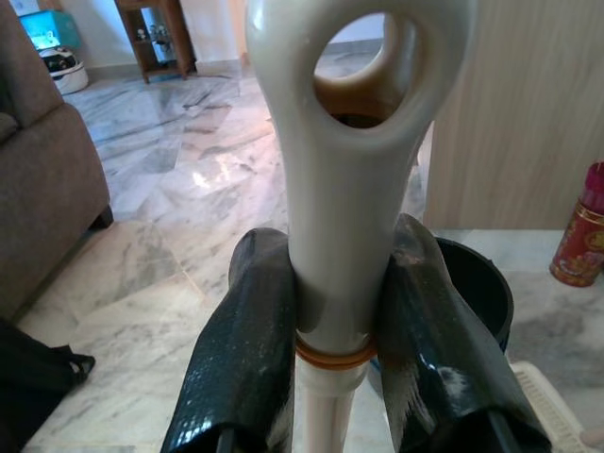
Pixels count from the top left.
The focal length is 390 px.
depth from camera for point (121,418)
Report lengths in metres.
Approximately 0.881 m.

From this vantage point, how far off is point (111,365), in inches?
Close to 39.1 in.

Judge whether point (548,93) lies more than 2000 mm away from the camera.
No

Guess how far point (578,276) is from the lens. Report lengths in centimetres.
Approximately 97.5 cm.

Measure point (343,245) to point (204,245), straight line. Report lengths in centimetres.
Looks like 129.3 cm.

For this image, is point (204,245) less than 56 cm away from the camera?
No

